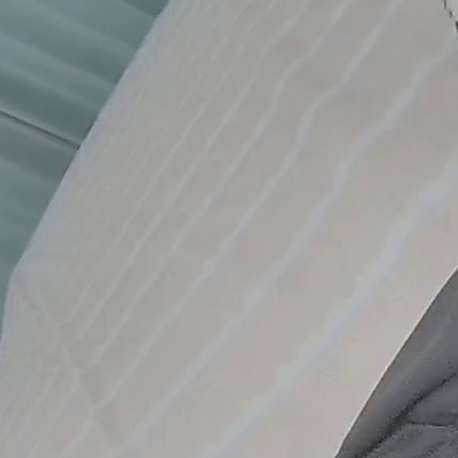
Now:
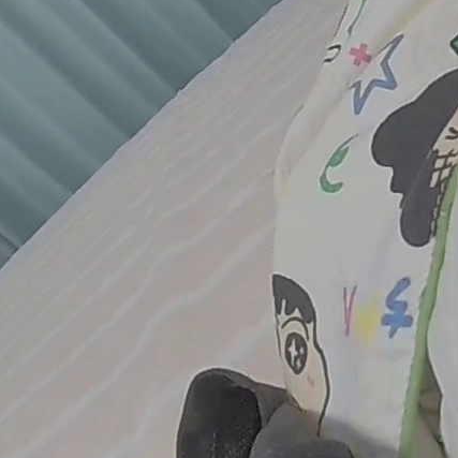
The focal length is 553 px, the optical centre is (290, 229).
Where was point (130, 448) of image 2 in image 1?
[335, 200]
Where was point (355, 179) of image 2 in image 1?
out of view
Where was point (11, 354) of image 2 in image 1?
[147, 209]
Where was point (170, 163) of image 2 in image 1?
[237, 12]
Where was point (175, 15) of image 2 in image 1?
out of view
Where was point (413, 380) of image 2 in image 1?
out of view
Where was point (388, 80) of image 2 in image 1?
out of view
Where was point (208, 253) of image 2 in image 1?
[333, 58]
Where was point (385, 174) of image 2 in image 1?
out of view
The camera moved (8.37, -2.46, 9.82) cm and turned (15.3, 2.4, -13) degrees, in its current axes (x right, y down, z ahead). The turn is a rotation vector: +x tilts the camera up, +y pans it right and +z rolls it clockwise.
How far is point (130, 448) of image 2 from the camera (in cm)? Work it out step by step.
In image 1: (335, 200)
Lens distortion: too large to triangulate
Depth by eye ≈ 25.0 cm
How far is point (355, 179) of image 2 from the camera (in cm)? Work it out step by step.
In image 1: out of view, so can't triangulate
Depth by eye ≈ 14.6 cm
